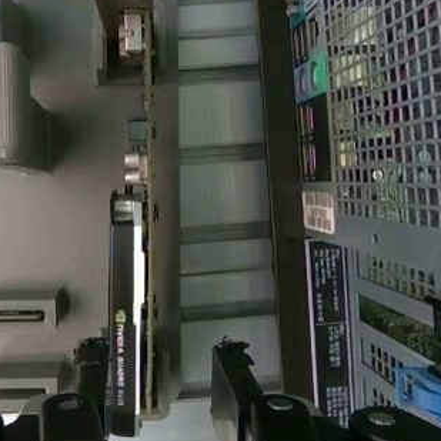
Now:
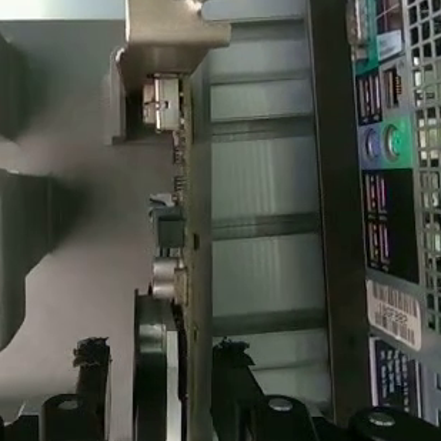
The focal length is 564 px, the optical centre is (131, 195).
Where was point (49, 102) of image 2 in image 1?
[48, 51]
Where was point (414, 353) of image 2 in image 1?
[331, 238]
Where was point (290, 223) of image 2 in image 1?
[243, 152]
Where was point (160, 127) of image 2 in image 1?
[128, 50]
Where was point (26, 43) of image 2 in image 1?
[30, 4]
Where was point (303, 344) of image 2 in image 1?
[255, 250]
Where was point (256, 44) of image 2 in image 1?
[215, 6]
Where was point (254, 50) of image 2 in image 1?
[214, 11]
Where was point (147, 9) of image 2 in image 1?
out of view
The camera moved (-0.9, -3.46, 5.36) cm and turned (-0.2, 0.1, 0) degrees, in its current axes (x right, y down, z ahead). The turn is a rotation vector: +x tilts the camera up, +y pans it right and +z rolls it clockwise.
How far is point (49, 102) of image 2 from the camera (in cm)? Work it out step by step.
Match in image 1: (48, 51)
Lens distortion: small
Corrected for the turn = (48, 51) rotated by (0.2, -0.1, 0) degrees = (47, 49)
Disparity in y = 49 - 102 = -53 px
Pixels from centre = 49 - 195 = -146 px
Depth = (focal length × move down - pixels from centre × move ahead) / disparity = (564 × (-3.46) - (-146) × 5.36) / (-53) = (-1951.44 - (-782.56)) / (-53) = -1168.88 / (-53) = 22.1 cm
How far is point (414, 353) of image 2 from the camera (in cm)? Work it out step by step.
Match in image 1: (331, 238)
Lens distortion: small
Corrected for the turn = (331, 238) rotated by (0.2, -0.1, 0) degrees = (330, 236)
Disparity in y = 236 - 353 = -117 px
Pixels from centre = 236 - 195 = 41 px
Depth = (focal length × move down - pixels from centre × move ahead) / disparity = (564 × (-3.46) - 41 × 5.36) / (-117) = (-1951.44 - 219.76) / (-117) = -2171.2 / (-117) = 18.6 cm
